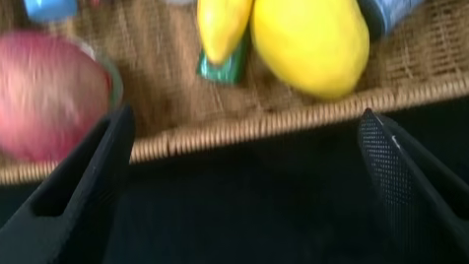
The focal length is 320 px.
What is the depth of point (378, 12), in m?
0.18
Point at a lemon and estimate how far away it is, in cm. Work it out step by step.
Location: (308, 27)
Edge pixels: (253, 11), (368, 49)
Span in the image = sqrt((368 - 253)^2 + (49 - 11)^2) = 121 px
True span ≈ 7.1 cm
Depth = focal length * true span / span in the image = 320 * 7.1 / 121 = 18.8 cm
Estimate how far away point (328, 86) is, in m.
0.19
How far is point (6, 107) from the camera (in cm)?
15.7
